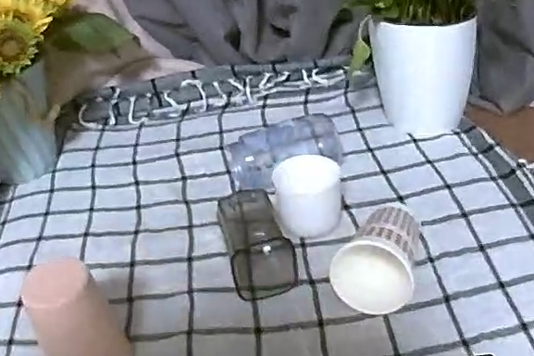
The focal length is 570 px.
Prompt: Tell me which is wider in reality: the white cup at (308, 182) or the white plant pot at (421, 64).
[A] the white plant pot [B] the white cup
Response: [A]

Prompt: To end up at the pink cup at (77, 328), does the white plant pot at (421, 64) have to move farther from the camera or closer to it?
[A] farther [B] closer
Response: [B]

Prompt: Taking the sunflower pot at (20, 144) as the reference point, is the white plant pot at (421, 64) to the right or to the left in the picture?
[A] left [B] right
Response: [B]

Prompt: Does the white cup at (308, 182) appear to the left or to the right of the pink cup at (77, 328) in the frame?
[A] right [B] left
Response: [A]

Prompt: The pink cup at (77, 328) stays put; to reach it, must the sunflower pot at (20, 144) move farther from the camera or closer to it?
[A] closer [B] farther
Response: [A]

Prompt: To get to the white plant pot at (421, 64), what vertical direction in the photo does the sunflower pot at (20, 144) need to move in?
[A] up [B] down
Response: [A]

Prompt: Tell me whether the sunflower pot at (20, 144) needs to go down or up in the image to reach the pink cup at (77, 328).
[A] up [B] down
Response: [B]

